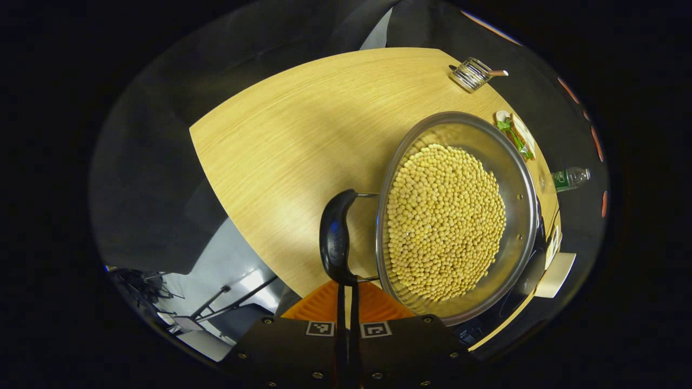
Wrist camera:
### please estimate depth for the wooden table @ 286,135
Report lengths in m. Leave out the unit.
0.185

### Is point 400,172 in excess of 0.1 m from the lens? Reply YES or NO.
YES.

### Which is nearer to us in this shot, point 275,148 or point 464,96?
point 275,148

### Is point 405,202 nearer to the camera than point 440,99, or the other way round?
point 405,202

### Let me know the depth of point 356,156. Report lengths in m. Leave out the unit.
0.190

### Could you estimate how far point 456,295 is from the camera, in m? Leave out the unit.
0.165

